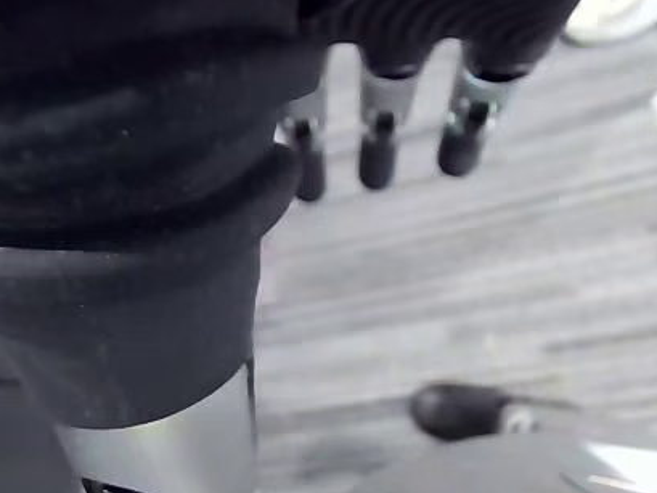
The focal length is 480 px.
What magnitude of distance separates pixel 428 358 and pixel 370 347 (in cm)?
7.1

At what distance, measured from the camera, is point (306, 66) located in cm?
6.3

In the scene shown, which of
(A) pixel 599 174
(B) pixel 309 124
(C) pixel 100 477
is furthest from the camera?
(A) pixel 599 174

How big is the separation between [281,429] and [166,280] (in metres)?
0.60

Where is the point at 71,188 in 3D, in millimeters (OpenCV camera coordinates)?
(-28, -6, 54)

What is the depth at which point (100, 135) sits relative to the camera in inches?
1.98

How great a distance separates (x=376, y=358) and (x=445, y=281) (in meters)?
0.13

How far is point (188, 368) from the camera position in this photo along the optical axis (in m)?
0.07

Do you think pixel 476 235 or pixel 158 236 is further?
pixel 476 235

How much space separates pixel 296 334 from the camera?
0.64 meters

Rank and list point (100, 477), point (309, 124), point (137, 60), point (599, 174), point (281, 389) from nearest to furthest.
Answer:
point (137, 60) → point (100, 477) → point (309, 124) → point (599, 174) → point (281, 389)

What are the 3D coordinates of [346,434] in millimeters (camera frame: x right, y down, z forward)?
(22, 223, 590)

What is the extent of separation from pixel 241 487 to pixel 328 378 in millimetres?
529

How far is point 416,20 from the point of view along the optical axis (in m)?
0.09

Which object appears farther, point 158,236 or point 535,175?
point 535,175

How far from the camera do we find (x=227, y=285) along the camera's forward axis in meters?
0.07

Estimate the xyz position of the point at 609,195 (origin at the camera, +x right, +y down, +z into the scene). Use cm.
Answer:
(31.9, -5.9, 53.9)

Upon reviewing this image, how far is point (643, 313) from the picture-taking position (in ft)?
1.66

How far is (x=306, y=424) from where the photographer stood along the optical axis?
0.61m

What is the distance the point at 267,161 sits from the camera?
6.9 cm

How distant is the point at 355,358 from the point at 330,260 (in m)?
0.13

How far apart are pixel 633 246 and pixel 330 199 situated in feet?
1.19

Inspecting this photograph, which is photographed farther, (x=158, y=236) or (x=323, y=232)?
(x=323, y=232)
